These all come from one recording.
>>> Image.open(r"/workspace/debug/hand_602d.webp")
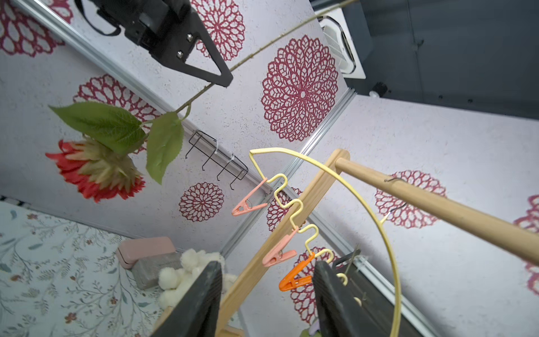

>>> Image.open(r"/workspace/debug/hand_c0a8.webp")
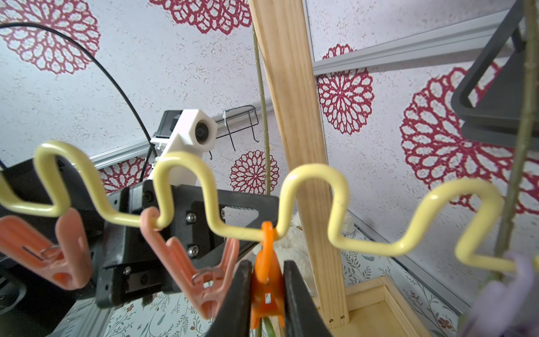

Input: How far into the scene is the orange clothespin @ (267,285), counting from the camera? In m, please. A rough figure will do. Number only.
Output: 0.08
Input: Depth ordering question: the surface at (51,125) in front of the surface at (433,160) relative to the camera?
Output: Nope
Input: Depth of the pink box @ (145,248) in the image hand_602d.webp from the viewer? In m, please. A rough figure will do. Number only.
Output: 0.56
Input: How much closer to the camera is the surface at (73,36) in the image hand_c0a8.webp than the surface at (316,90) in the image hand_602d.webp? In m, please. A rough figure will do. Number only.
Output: 0.40
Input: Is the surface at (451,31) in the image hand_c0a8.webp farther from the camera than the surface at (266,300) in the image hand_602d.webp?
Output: Nope
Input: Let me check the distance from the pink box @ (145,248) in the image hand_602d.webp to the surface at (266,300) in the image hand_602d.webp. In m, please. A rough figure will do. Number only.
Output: 0.44
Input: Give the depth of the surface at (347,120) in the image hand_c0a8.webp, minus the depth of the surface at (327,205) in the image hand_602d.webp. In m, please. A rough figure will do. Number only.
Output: -0.20
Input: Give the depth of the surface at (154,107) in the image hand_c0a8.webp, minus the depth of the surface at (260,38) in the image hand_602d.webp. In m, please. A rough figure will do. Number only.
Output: -0.13
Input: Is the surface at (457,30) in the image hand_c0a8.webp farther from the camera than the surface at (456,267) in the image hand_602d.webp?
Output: Nope
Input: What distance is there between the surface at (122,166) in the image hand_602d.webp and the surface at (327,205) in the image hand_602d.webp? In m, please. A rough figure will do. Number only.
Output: 0.62
